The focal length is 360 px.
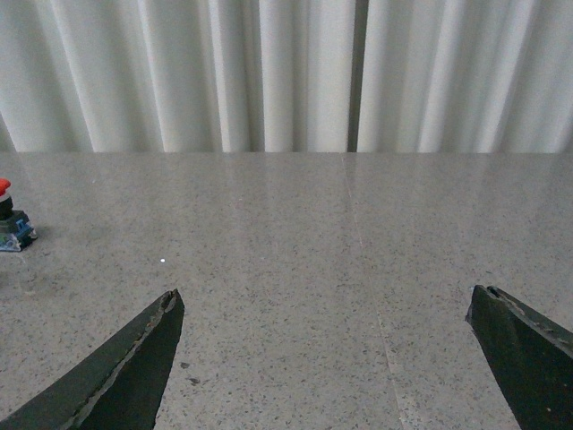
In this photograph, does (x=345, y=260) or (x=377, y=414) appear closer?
(x=377, y=414)

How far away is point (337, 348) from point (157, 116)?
0.579 metres

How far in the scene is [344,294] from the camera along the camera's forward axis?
0.340 metres

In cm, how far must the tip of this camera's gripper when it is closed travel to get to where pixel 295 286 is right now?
25.4

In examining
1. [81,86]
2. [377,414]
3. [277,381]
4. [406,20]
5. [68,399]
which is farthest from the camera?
[81,86]

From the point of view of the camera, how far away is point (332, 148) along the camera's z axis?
0.693 metres

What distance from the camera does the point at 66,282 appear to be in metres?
0.357

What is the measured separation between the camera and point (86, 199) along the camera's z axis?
20.44 inches

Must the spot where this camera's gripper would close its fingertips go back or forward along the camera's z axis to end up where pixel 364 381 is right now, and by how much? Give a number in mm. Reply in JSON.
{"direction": "forward", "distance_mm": 159}

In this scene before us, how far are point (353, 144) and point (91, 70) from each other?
500 millimetres

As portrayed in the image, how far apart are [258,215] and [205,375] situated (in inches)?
9.57

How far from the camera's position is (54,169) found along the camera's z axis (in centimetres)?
62.0

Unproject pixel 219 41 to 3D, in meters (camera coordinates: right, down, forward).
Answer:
(-0.114, -0.302, 0.602)

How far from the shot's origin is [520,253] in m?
0.396

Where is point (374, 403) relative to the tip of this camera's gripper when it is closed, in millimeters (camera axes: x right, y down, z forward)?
(53, 105, 144)

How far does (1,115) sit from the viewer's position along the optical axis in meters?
0.670

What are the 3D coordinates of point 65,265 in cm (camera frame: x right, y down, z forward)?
(-23.8, 5.0, 38.1)

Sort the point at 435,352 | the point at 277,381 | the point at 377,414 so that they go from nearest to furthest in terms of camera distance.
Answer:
the point at 377,414, the point at 277,381, the point at 435,352

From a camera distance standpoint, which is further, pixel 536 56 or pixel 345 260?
pixel 536 56

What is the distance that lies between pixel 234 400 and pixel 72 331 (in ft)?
0.520

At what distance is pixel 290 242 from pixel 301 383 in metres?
0.185

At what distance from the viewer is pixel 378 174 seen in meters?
0.593

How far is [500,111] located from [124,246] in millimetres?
659

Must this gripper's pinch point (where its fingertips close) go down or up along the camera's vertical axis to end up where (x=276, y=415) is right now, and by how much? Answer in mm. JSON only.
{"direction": "down", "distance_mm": 109}

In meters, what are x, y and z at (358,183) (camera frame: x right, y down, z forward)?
(0.113, -0.057, 0.561)

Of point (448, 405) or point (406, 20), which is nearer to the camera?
point (448, 405)

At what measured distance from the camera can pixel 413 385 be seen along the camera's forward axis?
25.6 cm
